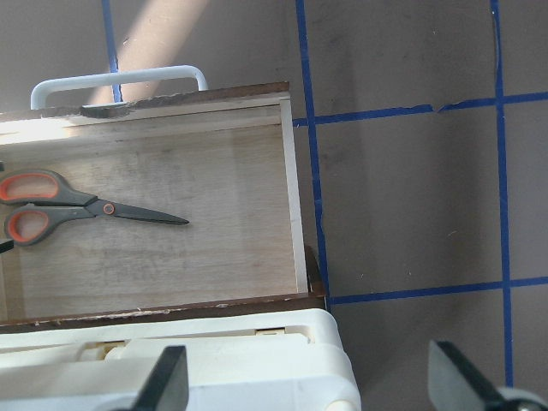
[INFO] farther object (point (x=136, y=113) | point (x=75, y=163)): point (x=75, y=163)
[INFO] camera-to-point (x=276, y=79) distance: 50 cm
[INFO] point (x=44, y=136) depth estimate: 37 cm
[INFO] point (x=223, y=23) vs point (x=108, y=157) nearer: point (x=108, y=157)
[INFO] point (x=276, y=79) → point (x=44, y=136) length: 27 cm
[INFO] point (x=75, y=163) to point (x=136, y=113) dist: 11 cm
